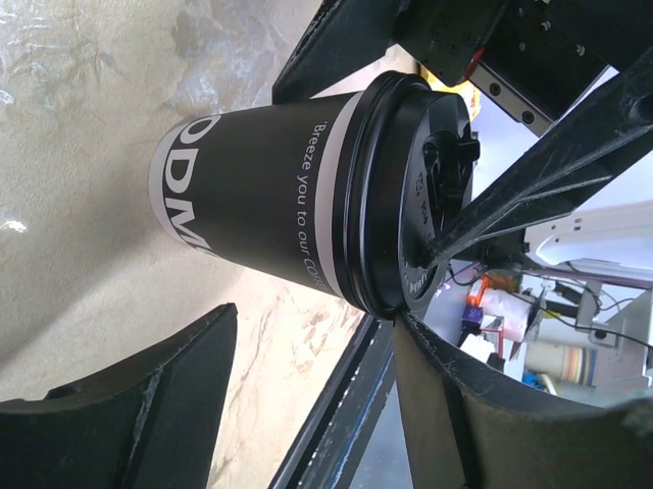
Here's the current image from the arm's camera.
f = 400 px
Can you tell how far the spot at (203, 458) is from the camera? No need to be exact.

The spot at (203, 458) sits about 11 centimeters away.

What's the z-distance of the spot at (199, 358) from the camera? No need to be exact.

The camera is 10 centimeters from the spot at (199, 358).

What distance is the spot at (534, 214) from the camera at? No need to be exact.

Close to 17 centimeters.

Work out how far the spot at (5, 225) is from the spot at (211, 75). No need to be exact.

I get 11 centimeters.

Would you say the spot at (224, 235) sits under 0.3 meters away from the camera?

Yes.

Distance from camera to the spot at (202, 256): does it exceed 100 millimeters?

Yes.

